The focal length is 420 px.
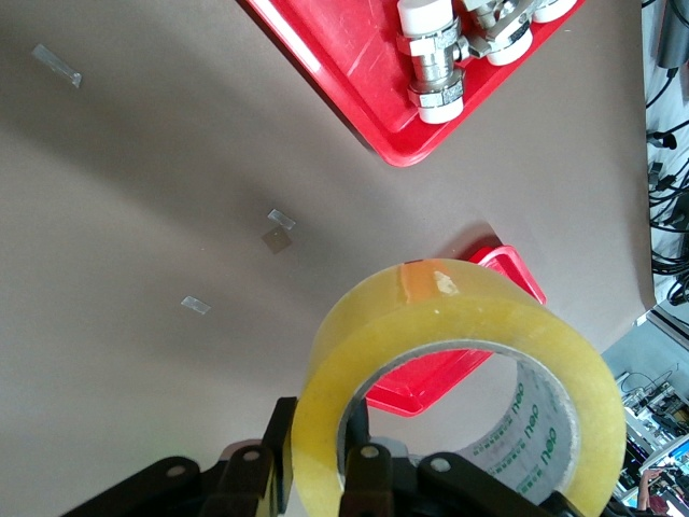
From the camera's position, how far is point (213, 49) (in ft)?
0.995

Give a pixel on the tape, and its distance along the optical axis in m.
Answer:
(452, 312), 0.124 m

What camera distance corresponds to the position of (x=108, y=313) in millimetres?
404

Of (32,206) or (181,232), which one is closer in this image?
(32,206)

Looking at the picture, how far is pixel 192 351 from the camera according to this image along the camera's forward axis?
0.483 meters

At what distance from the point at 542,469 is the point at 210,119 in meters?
0.320

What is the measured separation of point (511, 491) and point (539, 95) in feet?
1.558

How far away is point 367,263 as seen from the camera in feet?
1.695

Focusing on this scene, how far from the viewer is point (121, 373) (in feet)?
1.501

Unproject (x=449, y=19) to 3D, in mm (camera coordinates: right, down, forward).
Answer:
(79, -190, 323)

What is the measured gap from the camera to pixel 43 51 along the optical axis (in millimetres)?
265

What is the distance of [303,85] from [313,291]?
0.793 feet

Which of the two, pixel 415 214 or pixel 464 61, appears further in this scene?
pixel 415 214

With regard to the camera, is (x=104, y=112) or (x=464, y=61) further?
(x=464, y=61)

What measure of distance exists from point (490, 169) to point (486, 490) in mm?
464

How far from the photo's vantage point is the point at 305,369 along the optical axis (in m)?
0.599

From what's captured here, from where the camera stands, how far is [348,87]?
1.156 ft

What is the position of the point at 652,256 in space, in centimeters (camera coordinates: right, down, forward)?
(65.2, -1.3, 88.3)
